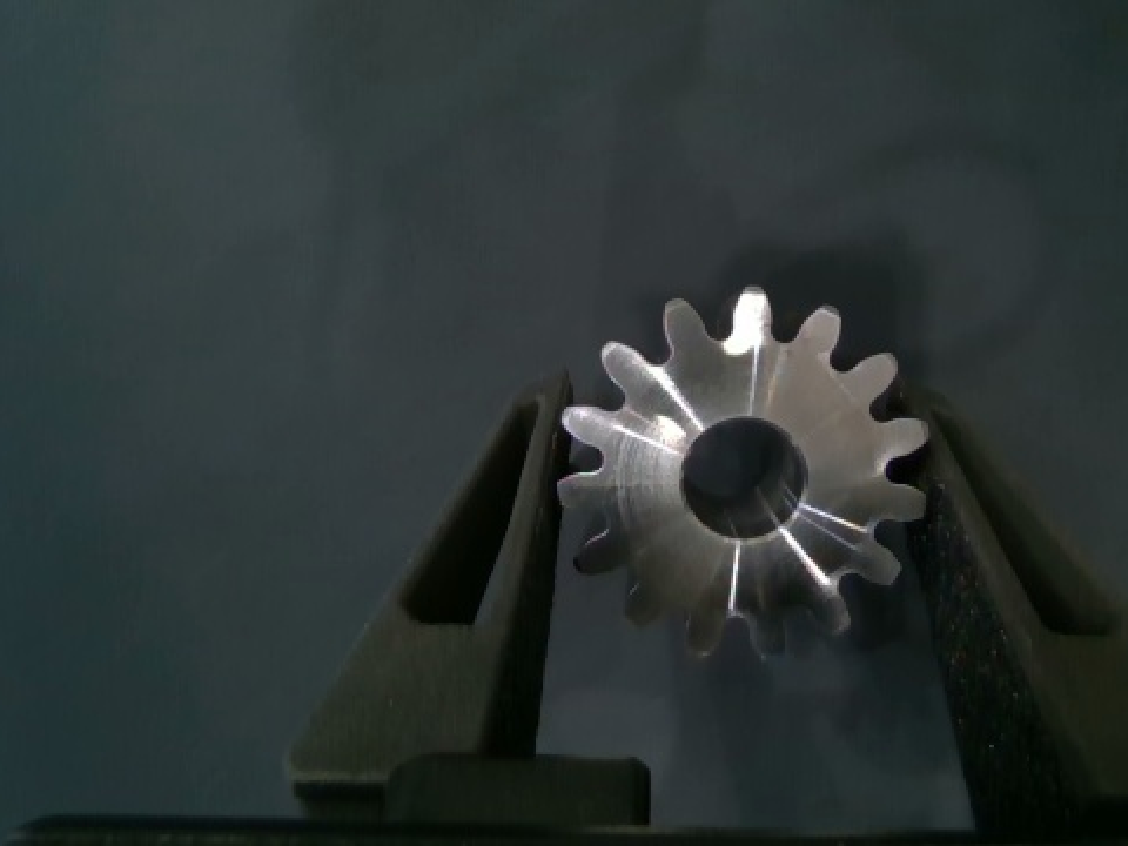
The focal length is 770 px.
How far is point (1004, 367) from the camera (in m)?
0.16
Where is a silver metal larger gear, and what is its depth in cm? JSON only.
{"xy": [741, 492], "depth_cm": 10.7}
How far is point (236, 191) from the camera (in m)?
0.17
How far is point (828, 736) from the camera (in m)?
0.18
